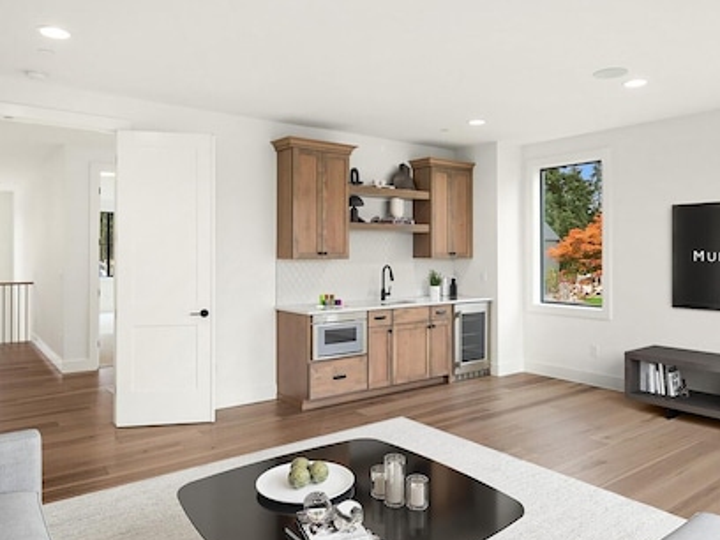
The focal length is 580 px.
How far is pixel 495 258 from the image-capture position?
6.51 meters

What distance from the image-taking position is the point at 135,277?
15.4 ft

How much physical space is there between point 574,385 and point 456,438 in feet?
7.34

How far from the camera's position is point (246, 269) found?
539 cm

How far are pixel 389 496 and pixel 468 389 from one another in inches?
149

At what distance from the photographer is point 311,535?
1933 millimetres

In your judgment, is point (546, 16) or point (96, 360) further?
point (96, 360)

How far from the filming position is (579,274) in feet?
20.4

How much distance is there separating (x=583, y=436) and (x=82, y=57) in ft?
14.2

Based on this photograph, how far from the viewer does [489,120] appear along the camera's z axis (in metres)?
5.44

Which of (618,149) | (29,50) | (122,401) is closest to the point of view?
(29,50)

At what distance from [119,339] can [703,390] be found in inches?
196

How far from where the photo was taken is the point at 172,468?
3754mm

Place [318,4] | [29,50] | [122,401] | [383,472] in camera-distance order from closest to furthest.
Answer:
[383,472], [318,4], [29,50], [122,401]

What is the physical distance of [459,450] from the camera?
4.00 metres

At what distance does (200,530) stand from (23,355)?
748cm

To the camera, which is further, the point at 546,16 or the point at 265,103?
the point at 265,103

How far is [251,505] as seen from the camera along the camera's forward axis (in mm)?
2248

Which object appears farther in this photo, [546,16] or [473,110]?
[473,110]

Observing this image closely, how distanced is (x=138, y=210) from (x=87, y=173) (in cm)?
287

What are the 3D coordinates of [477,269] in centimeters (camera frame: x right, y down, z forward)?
(137, -1, 672)

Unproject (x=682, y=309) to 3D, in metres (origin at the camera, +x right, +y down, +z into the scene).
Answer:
(2.95, 0.37, 5.20)

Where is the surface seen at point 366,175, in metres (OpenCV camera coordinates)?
(0.07, -1.00, 6.23)
